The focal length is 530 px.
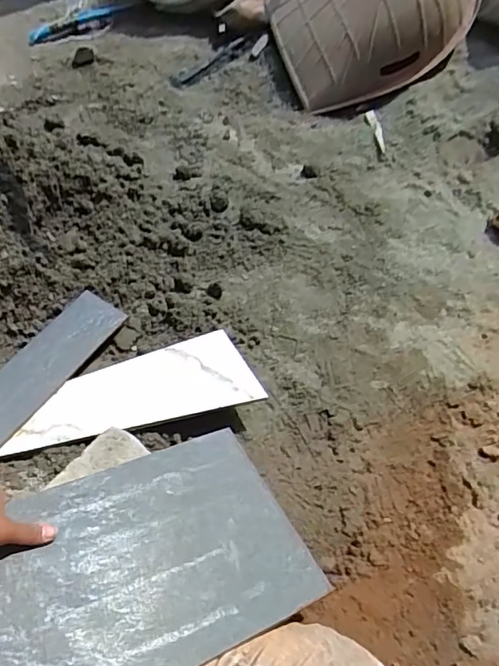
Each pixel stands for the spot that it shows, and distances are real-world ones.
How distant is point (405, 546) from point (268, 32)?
1.276 meters

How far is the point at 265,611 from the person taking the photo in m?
0.516

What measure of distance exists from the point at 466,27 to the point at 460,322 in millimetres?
723

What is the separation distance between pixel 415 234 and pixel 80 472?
861 millimetres

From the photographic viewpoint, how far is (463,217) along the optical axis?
1.239 meters

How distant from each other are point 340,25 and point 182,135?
1.392 ft

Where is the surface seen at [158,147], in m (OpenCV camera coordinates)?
(-0.212, -0.393, 1.243)

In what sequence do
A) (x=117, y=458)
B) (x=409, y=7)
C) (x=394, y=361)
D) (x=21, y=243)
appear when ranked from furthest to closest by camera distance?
(x=409, y=7)
(x=394, y=361)
(x=21, y=243)
(x=117, y=458)

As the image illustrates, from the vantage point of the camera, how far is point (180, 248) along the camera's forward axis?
0.981m

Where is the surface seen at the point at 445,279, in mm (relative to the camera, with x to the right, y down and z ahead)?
(354, -83, 1100)

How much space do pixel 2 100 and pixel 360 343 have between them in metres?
0.955

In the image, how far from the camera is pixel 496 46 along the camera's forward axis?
4.642 feet

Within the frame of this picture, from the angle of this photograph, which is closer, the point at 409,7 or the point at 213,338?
the point at 213,338

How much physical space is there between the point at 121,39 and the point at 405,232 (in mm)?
901

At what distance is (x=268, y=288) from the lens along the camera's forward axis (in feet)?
3.240

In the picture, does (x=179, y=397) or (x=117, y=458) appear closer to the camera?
(x=117, y=458)

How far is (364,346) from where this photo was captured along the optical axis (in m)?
0.927

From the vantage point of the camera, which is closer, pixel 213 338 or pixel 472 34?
pixel 213 338

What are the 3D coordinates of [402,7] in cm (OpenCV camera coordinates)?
(30.0, -65.6, 132.7)

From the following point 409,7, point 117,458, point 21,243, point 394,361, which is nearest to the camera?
point 117,458

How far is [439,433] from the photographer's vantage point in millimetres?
857

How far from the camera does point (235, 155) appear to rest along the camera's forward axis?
1.256 metres

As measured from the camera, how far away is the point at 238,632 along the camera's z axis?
0.492 m
